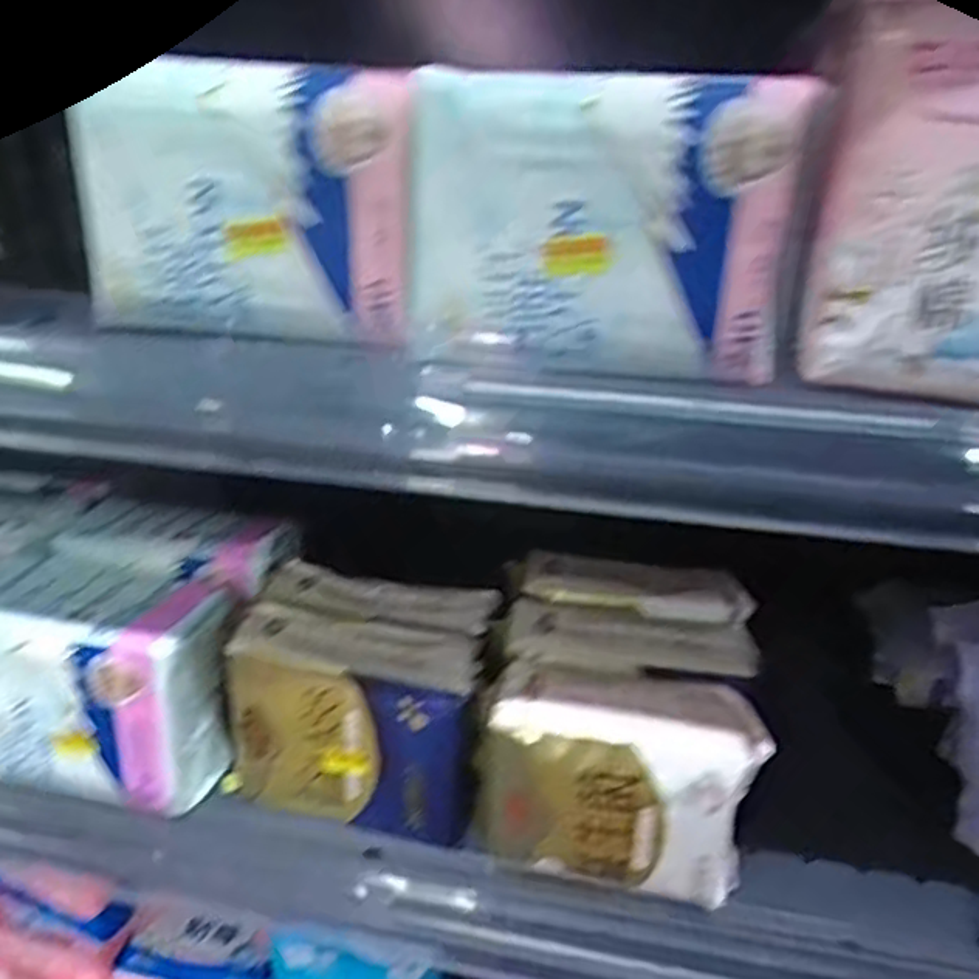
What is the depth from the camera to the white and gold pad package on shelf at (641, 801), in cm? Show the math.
Edge pixels: (482, 693), (769, 759)
True span parallel to the image plane ~ 13.1 cm
Span in the image = sqrt((769 - 482)**2 + (759 - 693)**2) = 294 px
Focal length ~ 860 px
Distance from the camera = focal length * true span / span in the image = 860 * 13.1 / 294 = 38.3 cm
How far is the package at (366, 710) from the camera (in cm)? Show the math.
Edge pixels: (229, 723), (473, 723)
True span parallel to the image plane ~ 11.7 cm
Span in the image = 473 - 229 = 244 px
Distance from the camera = focal length * true span / span in the image = 860 * 11.7 / 244 = 41.2 cm
